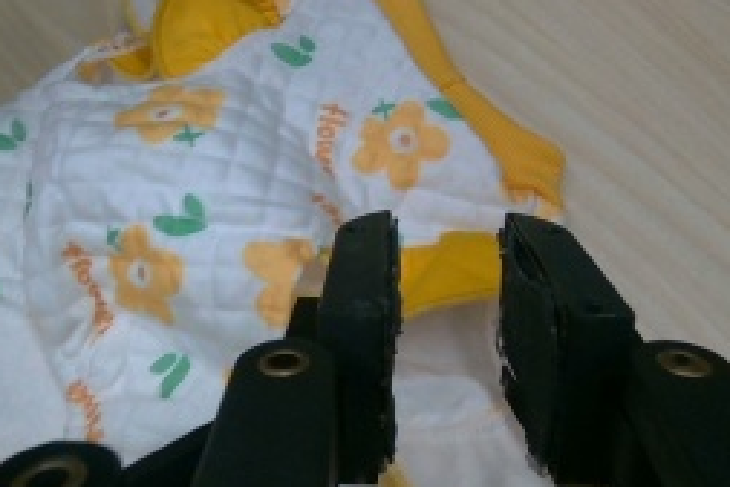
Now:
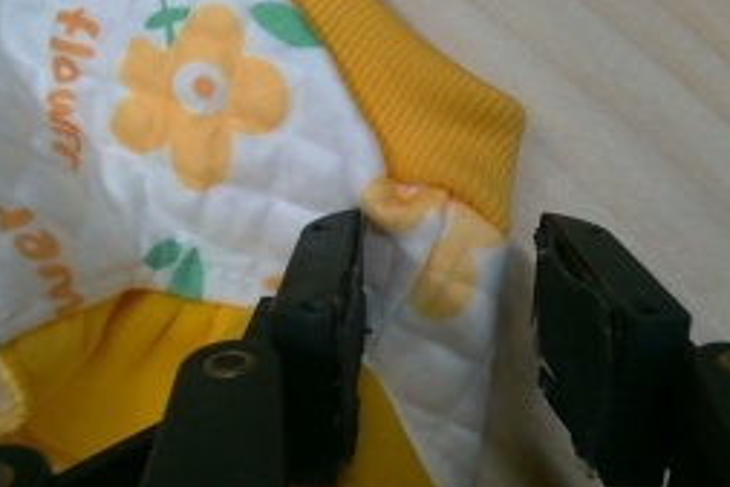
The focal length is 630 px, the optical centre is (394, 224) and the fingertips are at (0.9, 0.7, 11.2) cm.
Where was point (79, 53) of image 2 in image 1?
[336, 124]
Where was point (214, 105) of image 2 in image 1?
[410, 148]
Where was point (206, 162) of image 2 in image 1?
[405, 177]
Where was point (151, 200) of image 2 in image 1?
[372, 198]
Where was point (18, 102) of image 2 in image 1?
[298, 146]
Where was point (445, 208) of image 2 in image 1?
[535, 198]
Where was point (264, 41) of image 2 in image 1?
[434, 117]
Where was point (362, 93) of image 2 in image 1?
[487, 141]
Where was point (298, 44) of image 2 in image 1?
[452, 118]
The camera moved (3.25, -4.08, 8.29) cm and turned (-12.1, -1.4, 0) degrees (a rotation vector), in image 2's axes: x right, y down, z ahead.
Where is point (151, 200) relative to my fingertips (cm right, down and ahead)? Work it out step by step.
Same point in image 1: (372, 198)
Lens distortion: small
Without the rotation = (372, 198) rotated by (12.1, 1.4, 0) degrees = (387, 62)
Disparity in x = 387 - 151 = 236 px
Pixels from centre = 387 - 394 = -7 px
Depth = (focal length * move right - pixels from centre * move ahead) / disparity = (630 * 3.25 - (-7) * 8.29) / 236 = (2047.5 - (-58.03)) / 236 = 2105.53 / 236 = 8.9 cm
Right of the camera = (x - centre x) * depth / focal length = (151 - 394) * 8.9 / 630 = -3.4 cm
Down from the camera = (y - centre y) * depth / focal length = (200 - 224) * 8.9 / 630 = -0.3 cm
Offset = (right, down, depth) - fingertips = (-3.4, -0.3, 8.9) - (0.9, 0.7, 11.2) = (-4.3, -1.0, -2.3) cm
Between the fingers? maybe
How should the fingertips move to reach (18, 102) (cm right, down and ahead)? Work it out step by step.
Same point in image 1: (298, 146)
Lens distortion: small
Without the rotation = (298, 146) rotated by (12.1, 1.4, 0) degrees = (309, 6)
Disparity in x = 309 - 18 = 291 px
Pixels from centre = 309 - 394 = -85 px
Depth = (focal length * move right - pixels from centre * move ahead) / disparity = (630 * 3.25 - (-85) * 8.29) / 291 = (2047.5 - (-704.65)) / 291 = 2752.15 / 291 = 9.5 cm
Right of the camera = (x - centre x) * depth / focal length = (18 - 394) * 9.5 / 630 = -5.7 cm
Down from the camera = (y - centre y) * depth / focal length = (102 - 224) * 9.5 / 630 = -1.8 cm
Offset = (right, down, depth) - fingertips = (-5.7, -1.8, 9.5) - (0.9, 0.7, 11.2) = (-6.6, -2.5, -1.7) cm
Between the fingers? no
